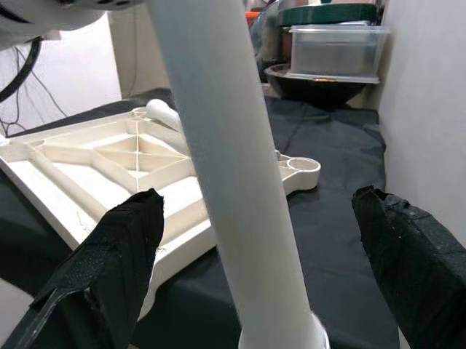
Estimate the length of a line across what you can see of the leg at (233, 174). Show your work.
True size ≈ 3.1 cm
Endpoints: (199, 184), (277, 163)
Size in the image = sqrt((277 - 199)^2 + (184 - 163)^2) = 81 px
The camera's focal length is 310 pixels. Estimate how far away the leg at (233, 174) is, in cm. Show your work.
Distance = focal length * true size / size in the image = 310 * 3.1 / 81 = 11.9 cm
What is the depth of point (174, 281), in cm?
32.9
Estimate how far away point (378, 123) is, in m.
0.76
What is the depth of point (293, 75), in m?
0.92
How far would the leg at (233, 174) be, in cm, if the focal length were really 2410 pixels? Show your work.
Distance = focal length * true size / size in the image = 2410 * 3.1 / 81 = 92.2 cm
